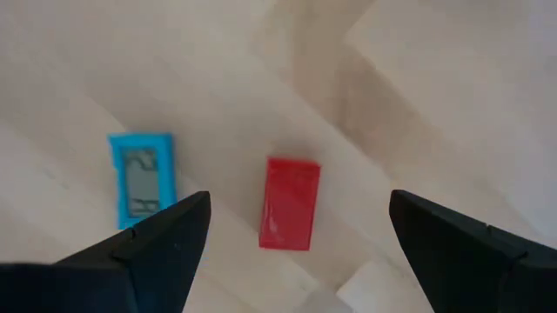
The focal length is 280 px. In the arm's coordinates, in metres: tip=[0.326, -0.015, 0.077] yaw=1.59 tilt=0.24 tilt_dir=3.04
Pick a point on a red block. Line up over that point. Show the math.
Red block: pixel (292, 175)
Spot straight below the gripper: (290, 168)
Gap right in the picture ≈ 0.002 m
Gap up in the picture ≈ -0.004 m
Picture right, in the arm's axes = (cos(yaw), sin(yaw)) = (cos(1.59), sin(1.59)) = (-0.019, 1.000)
Picture up, in the arm's axes = (-sin(yaw), cos(yaw)) = (-1.000, -0.019)
Move = gap right × picture right + gap up × picture up = 0.002 × (-0.019, 1.000) + (-0.004) × (-1.000, -0.019) = (0.004, 0.002) m
Goal = tip + move = (0.326, -0.015) + (0.004, 0.002) = (0.330, -0.013) m
Distance to move = √(0.004² + 0.002²) = 0.004 m
Lined up already (within 0.02 m)? 0.004 < 0.02, so yes
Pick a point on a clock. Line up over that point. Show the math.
Clock: pixel (142, 150)
Spot straight below the gripper: (290, 168)
Gap right in the picture ≈ -0.095 m
Gap up in the picture ≈ 0.012 m
Picture right, in the arm's axes = (cos(yaw), sin(yaw)) = (cos(1.59), sin(1.59)) = (-0.019, 1.000)
Picture up, in the arm's axes = (-sin(yaw), cos(yaw)) = (-1.000, -0.019)
Move = gap right × picture right + gap up × picture up = -0.095 × (-0.019, 1.000) + 0.012 × (-1.000, -0.019) = (-0.010, -0.095) m
Goal = tip + move = (0.326, -0.015) + (-0.010, -0.095) = (0.316, -0.110) m
Distance to move = √((-0.010)² + (-0.095)²) = 0.096 m
Lined up already (within 0.02 m)? 0.096 ≥ 0.02, so no
